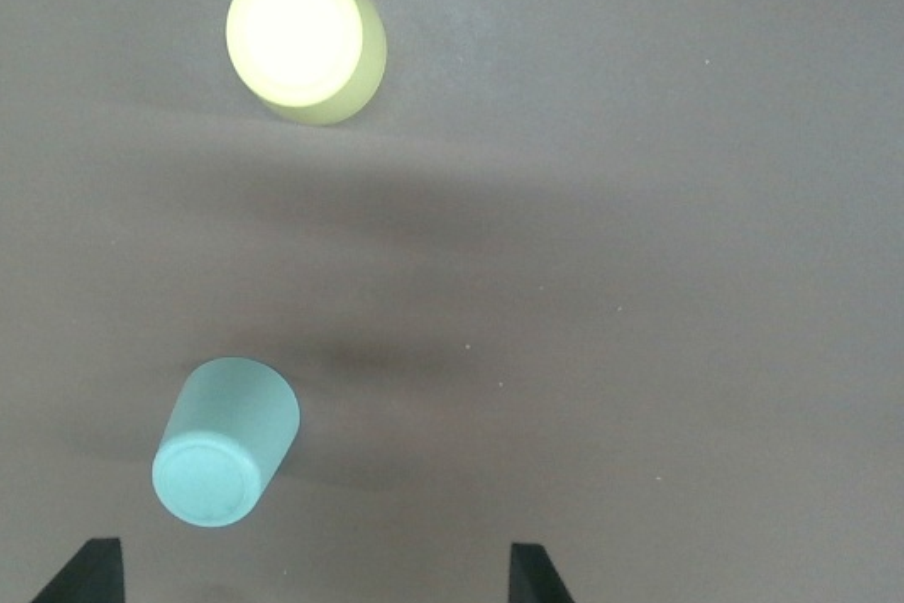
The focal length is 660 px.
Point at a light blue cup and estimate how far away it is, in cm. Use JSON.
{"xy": [232, 427], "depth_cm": 33.7}
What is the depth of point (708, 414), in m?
0.40
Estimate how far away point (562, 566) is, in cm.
44.0
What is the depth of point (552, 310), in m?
0.39
